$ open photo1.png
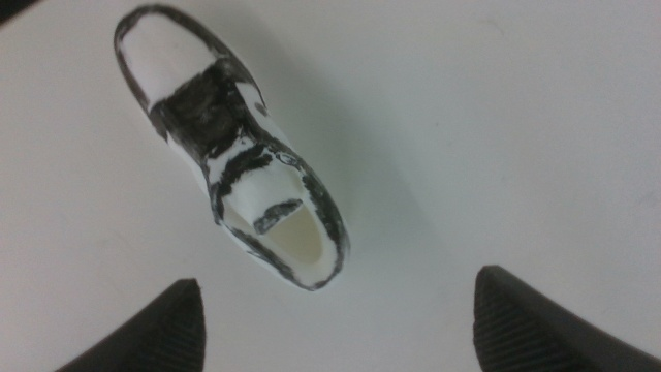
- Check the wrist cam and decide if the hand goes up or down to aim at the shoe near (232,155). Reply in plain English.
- The gripper should go up.
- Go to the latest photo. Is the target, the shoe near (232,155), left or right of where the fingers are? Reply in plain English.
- left
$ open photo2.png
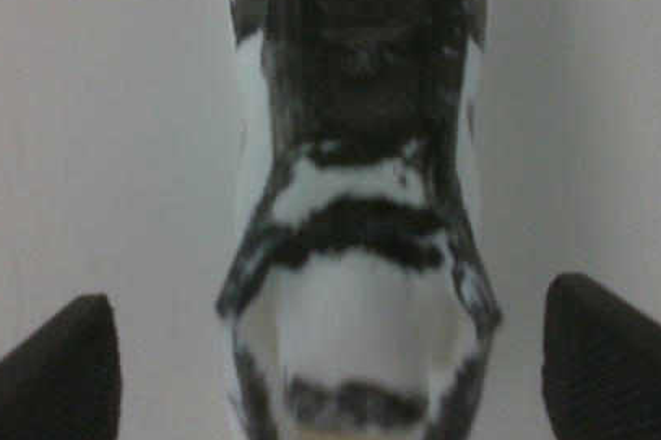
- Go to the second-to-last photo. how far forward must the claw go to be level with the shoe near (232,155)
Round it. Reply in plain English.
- Roughly 10cm.
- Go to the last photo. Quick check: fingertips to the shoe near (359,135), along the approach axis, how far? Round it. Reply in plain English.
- Close to 2cm.
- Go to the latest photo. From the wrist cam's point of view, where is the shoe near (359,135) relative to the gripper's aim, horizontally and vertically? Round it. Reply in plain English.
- 0cm to the right and 3cm up to line up with the shoe near (359,135).
